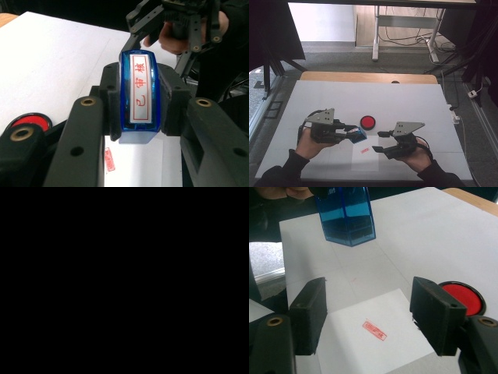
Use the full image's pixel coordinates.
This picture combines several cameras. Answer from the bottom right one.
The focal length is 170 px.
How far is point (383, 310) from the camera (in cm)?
25.2
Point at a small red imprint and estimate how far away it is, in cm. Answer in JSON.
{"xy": [374, 329], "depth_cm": 23.3}
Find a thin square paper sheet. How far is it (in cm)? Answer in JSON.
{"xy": [372, 342], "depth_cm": 22.1}
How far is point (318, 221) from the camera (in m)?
0.452
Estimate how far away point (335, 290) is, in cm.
28.9
